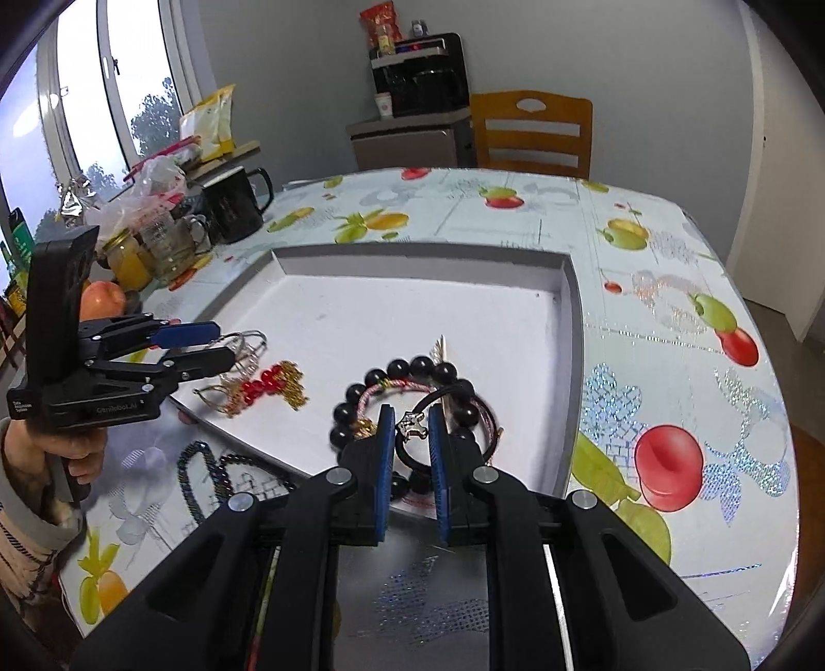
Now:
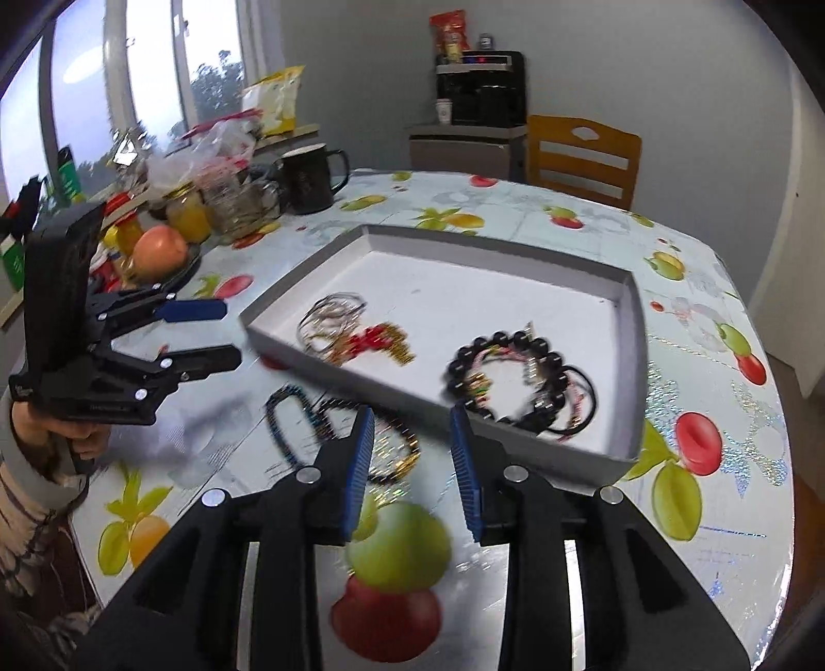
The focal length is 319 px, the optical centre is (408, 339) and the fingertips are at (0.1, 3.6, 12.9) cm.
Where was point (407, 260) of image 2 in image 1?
[319, 280]
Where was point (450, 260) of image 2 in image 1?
[365, 274]
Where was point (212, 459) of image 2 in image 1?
[145, 517]
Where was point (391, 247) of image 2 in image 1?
[303, 268]
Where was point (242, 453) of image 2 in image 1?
[164, 512]
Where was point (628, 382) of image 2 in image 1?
[561, 400]
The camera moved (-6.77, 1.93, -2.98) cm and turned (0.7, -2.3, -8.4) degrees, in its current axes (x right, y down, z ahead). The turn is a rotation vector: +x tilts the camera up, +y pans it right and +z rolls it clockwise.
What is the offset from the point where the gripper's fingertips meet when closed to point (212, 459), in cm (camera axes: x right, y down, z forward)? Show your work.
Same point in image 1: (145, 517)
Lens distortion: too large to triangulate
Estimated depth: about 17.8 cm
Right of the camera: about -13.5 cm
Down from the camera: about 8.3 cm
From the fingertips = (right, down, depth) - fingertips = (-13.5, 8.3, 17.8) - (0.1, 3.6, 12.9) = (-13.6, 4.7, 4.9) cm
Is that point where the fingertips would close? no
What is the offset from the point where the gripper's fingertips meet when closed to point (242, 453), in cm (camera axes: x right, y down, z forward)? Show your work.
Same point in image 1: (164, 512)
Lens distortion: too large to triangulate
Estimated depth: about 18.2 cm
Right of the camera: about -11.1 cm
Down from the camera: about 7.7 cm
From the fingertips = (right, down, depth) - fingertips = (-11.1, 7.7, 18.2) - (0.1, 3.6, 12.9) = (-11.2, 4.1, 5.3) cm
Is that point where the fingertips would close? no
